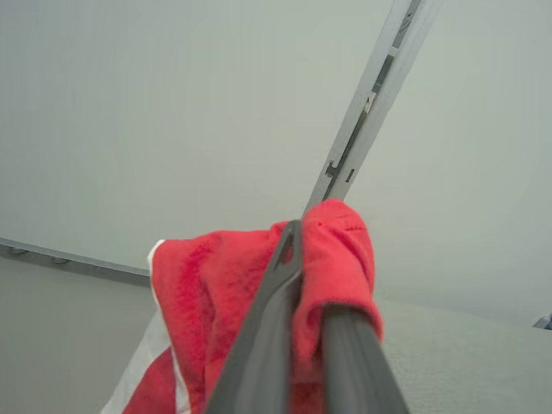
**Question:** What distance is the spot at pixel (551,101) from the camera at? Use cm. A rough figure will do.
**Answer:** 56 cm.

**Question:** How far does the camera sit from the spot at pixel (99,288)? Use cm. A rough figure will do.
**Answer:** 73 cm.

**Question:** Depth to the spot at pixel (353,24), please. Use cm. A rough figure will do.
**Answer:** 50 cm.

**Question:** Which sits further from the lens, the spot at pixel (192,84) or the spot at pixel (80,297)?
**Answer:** The spot at pixel (80,297).

